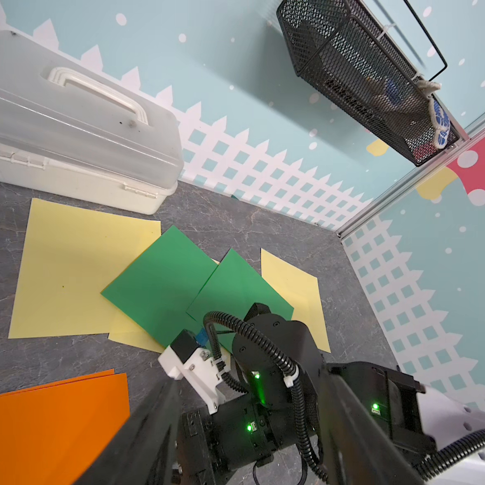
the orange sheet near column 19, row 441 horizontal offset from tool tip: left: 22 centimeters
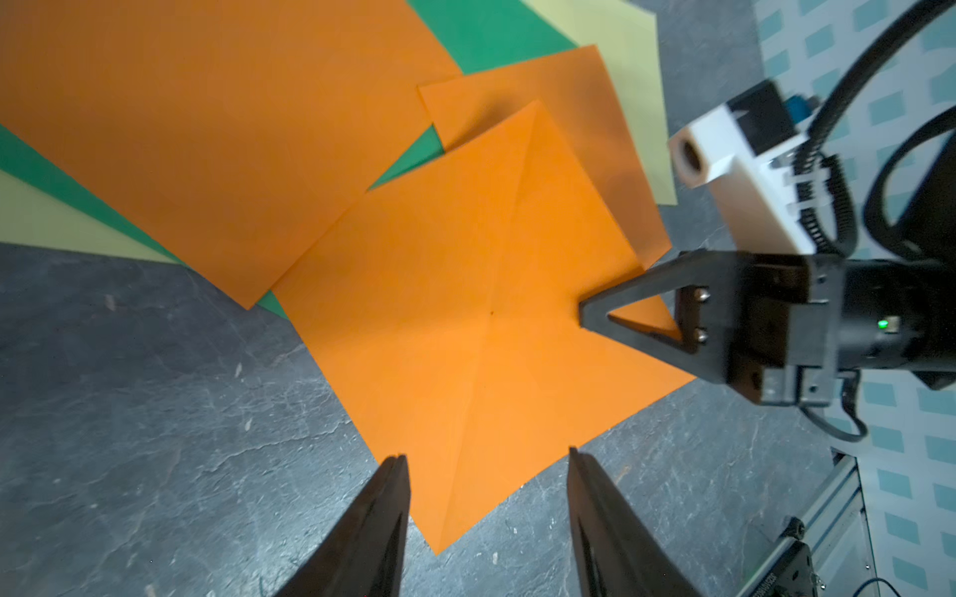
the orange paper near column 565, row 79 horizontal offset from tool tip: right: 7 centimeters
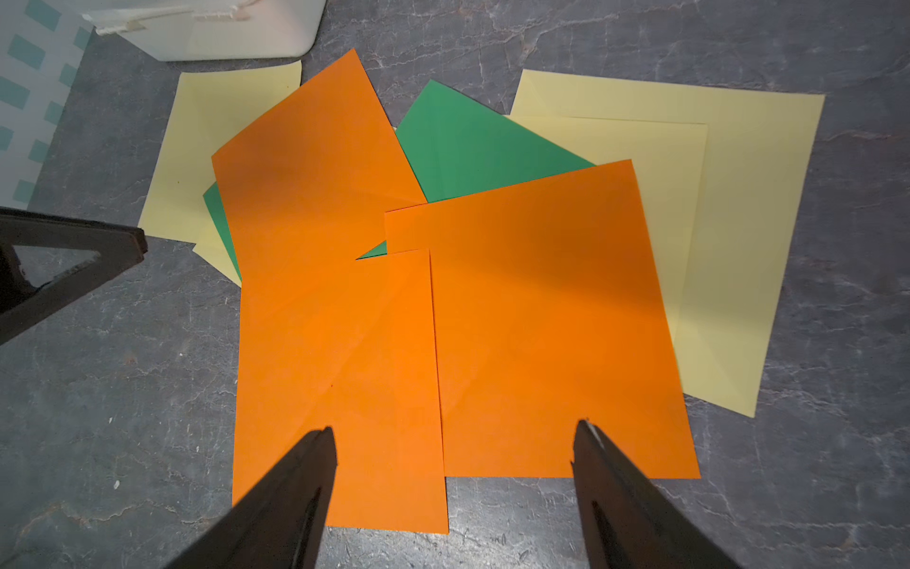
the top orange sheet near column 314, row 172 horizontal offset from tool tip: left: 13 centimeters
